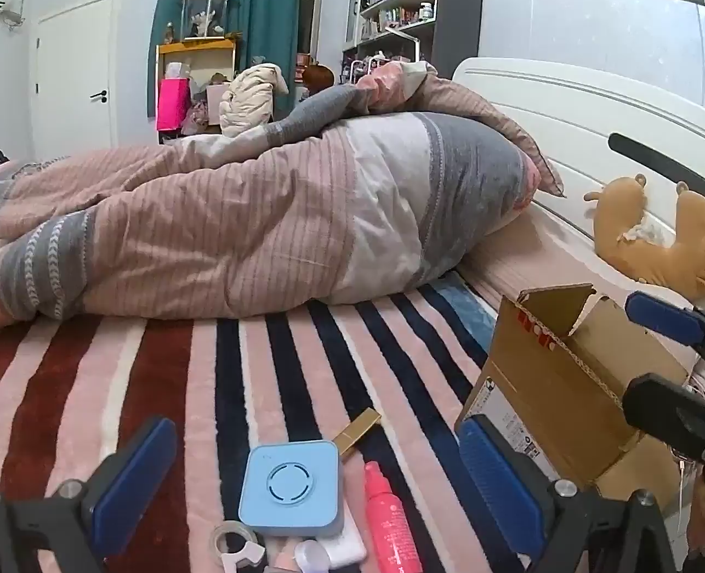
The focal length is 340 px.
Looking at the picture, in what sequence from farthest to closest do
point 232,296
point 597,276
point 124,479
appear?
point 597,276
point 232,296
point 124,479

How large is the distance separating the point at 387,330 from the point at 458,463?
0.729 feet

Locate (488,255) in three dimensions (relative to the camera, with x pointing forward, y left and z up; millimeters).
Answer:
(613, -264, 64)

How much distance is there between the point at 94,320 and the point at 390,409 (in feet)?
1.431

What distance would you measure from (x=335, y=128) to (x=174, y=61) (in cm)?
254.3

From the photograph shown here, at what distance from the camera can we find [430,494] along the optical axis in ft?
0.875

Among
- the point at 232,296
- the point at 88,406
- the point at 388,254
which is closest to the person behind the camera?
the point at 88,406

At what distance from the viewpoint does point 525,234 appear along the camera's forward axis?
667 mm

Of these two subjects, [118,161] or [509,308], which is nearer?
[509,308]

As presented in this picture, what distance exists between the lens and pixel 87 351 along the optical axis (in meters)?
0.337

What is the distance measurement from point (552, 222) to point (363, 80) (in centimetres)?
58.8

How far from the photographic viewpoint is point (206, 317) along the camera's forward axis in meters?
0.437

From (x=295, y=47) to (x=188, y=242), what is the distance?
2689mm

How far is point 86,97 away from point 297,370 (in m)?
3.243

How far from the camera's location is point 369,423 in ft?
1.042

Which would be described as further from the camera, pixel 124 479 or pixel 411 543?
pixel 411 543

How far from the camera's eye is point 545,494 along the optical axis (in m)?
0.063

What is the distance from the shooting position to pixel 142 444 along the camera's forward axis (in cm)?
7.7

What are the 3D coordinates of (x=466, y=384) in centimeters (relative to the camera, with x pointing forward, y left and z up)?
(40.2, -14.9, -12.2)

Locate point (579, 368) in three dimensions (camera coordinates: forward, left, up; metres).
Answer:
(0.182, -0.153, -0.050)

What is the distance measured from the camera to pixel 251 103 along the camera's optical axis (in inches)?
64.99

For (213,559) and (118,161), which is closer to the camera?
(213,559)

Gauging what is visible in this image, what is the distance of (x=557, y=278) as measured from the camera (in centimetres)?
55.0
